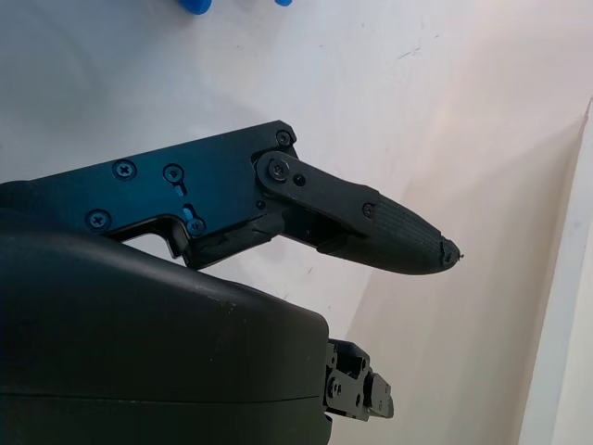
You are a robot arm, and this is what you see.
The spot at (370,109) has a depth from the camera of 44.5 centimeters.
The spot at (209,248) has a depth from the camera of 7.8 centimeters.
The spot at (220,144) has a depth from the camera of 8.1 centimeters.
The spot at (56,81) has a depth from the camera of 17.6 centimeters.
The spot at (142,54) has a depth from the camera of 20.7 centimeters.
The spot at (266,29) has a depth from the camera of 28.2 centimeters.
